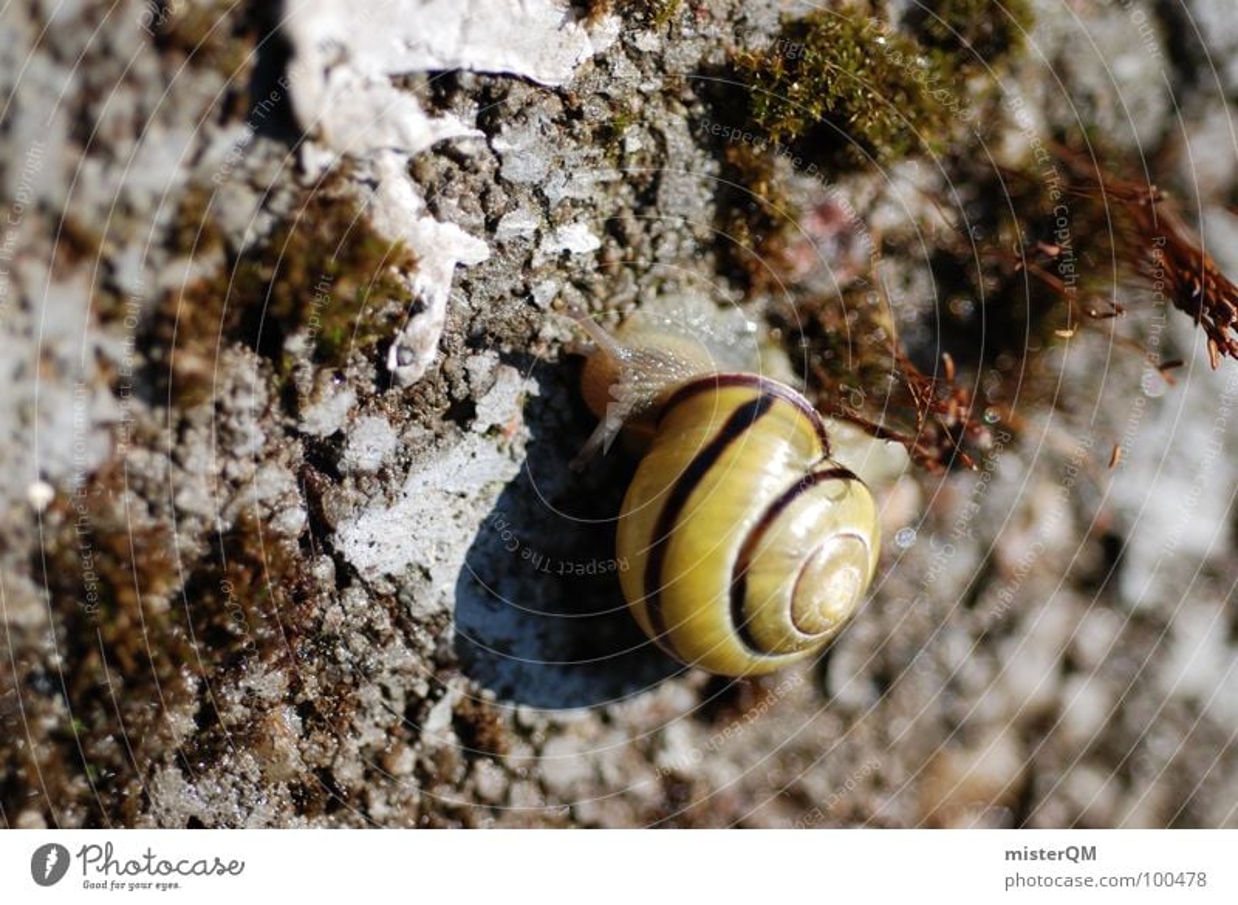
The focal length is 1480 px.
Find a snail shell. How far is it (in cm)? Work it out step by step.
Position in the image: (731, 509)
Opposite edges: (644, 333), (802, 658)
Size in the image = sqrt((802 - 644)^2 + (658 - 333)^2) = 361 px
Physical size: about 2.2 cm
Distance from the camera = focal length * physical size / size in the image = 1480 * 2.2 / 361 = 9.0 cm
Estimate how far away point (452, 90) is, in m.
0.088
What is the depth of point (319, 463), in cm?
9.2
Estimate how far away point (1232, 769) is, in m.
0.104
